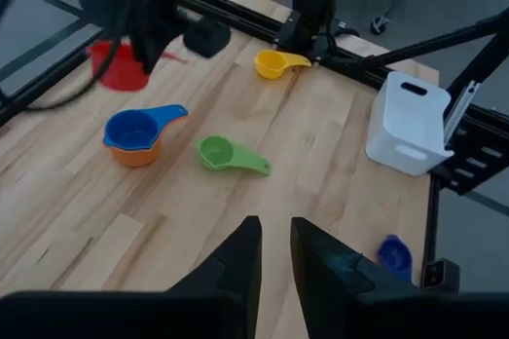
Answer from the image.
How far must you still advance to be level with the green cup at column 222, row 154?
Roughly 42.5 cm

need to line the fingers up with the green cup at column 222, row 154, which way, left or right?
Left

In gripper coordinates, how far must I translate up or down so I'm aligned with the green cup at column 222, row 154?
9.0 cm down

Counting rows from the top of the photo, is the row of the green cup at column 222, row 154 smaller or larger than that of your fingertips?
Smaller

